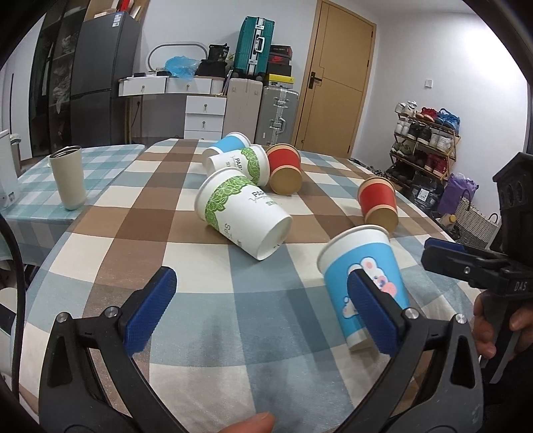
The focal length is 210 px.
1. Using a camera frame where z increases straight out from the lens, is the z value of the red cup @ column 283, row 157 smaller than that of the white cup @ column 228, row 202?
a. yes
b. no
b
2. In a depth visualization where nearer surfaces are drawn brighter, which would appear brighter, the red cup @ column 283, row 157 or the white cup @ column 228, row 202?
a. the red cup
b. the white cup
b
